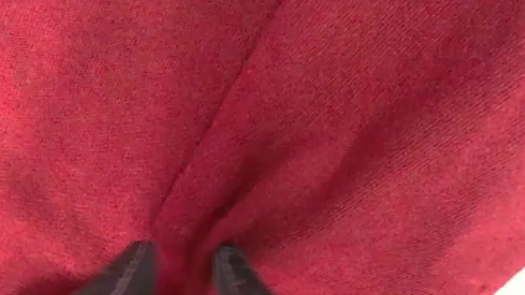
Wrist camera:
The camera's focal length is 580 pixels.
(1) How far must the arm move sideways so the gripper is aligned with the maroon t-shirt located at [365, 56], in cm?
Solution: 4.0 centimeters to the right
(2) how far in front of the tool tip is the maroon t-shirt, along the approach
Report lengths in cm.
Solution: 1.8 centimeters
